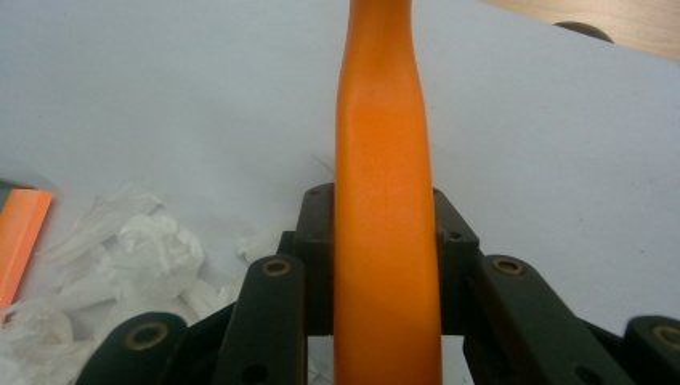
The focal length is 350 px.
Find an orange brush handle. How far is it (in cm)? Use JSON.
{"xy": [388, 329], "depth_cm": 7.2}
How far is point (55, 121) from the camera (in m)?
0.206
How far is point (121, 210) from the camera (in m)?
0.175
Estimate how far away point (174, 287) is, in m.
0.138
